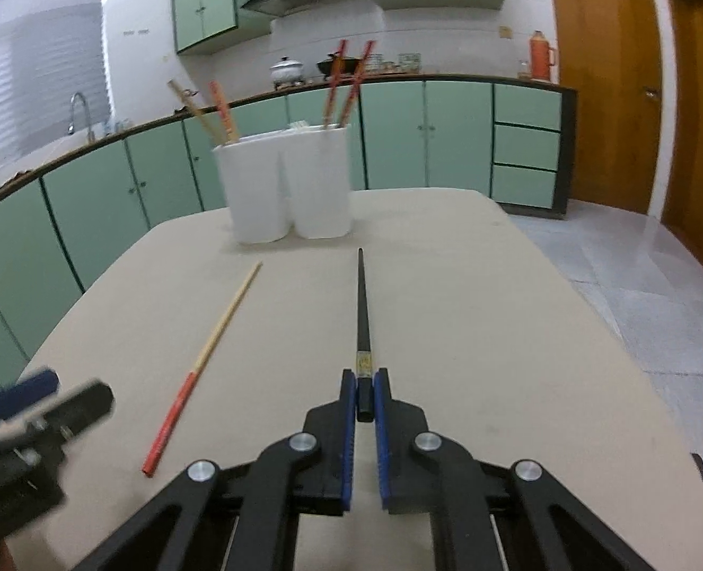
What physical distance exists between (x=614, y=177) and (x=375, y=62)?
72.62 inches

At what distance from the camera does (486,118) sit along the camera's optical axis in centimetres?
144.5

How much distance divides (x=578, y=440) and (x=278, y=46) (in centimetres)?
278.8

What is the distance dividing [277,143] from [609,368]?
13.71 inches

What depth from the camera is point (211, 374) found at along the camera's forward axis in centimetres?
20.0

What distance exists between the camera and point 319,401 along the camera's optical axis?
177mm

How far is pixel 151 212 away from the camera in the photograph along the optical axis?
4.759 feet

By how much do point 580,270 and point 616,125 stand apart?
4.573 ft

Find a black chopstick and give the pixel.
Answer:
(362, 302)

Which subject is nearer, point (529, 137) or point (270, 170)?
point (270, 170)

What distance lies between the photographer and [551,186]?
150.1 centimetres

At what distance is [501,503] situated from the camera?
6.0cm

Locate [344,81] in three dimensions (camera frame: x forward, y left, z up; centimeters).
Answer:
(158.5, 4.8, 115.5)

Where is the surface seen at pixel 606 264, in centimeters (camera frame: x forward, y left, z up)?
(117.5, -118.9, 11.6)

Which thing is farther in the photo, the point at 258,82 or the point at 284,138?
the point at 258,82

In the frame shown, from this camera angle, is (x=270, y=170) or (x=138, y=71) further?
(x=138, y=71)

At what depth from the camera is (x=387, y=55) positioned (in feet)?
6.034

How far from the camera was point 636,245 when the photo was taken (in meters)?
1.312
